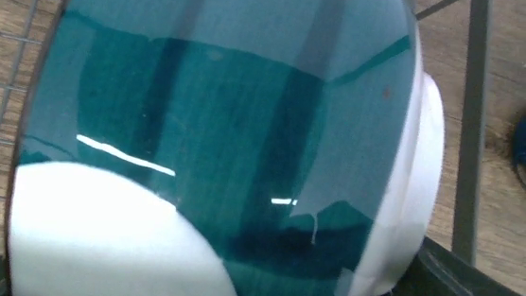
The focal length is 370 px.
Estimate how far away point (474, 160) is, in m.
0.134
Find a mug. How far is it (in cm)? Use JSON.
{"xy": [230, 144], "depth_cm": 5.2}
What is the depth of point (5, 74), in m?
0.227
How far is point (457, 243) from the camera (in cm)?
13.0
